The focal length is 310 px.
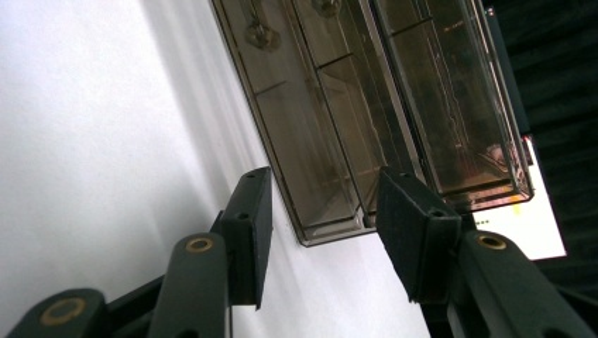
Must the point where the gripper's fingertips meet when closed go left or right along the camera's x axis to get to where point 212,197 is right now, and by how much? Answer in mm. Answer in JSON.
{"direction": "left", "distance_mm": 41}

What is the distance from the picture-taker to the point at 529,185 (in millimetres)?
121

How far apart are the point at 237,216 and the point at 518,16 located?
2045mm

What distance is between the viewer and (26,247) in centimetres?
6.0

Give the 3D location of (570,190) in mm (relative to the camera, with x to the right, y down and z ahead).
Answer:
(1431, 116, 1601)

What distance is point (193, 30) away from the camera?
0.131 m

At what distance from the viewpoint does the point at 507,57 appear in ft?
5.233

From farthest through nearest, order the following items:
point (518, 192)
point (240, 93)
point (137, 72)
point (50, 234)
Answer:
point (240, 93) > point (518, 192) > point (137, 72) > point (50, 234)

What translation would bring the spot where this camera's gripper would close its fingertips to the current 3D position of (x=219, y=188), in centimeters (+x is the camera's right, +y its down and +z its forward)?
(-3.9, 0.1, 0.6)

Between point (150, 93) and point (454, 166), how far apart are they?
0.121m

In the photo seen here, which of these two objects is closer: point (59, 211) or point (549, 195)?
point (59, 211)

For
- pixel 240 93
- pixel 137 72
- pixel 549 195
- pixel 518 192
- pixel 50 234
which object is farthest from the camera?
pixel 549 195

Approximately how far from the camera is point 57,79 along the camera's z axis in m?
0.074

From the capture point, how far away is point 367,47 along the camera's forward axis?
0.433 feet

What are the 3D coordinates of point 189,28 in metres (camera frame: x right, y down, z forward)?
(-0.046, -0.059, 0.129)

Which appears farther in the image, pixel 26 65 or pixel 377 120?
pixel 377 120

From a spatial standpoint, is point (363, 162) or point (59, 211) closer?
point (59, 211)

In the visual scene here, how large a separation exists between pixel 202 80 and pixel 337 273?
0.142 meters

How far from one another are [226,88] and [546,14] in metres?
2.014

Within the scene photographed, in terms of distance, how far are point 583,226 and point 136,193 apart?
2186mm

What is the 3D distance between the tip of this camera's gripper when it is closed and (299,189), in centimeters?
4.1

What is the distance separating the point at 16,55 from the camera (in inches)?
2.66

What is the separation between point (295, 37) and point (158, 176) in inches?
3.49

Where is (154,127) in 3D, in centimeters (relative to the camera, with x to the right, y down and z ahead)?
(-4.6, -1.3, 9.8)

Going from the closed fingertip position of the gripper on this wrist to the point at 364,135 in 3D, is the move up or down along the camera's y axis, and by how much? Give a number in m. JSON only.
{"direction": "up", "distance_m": 0.021}

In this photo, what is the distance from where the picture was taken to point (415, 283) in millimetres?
75

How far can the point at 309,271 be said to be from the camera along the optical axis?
0.538ft
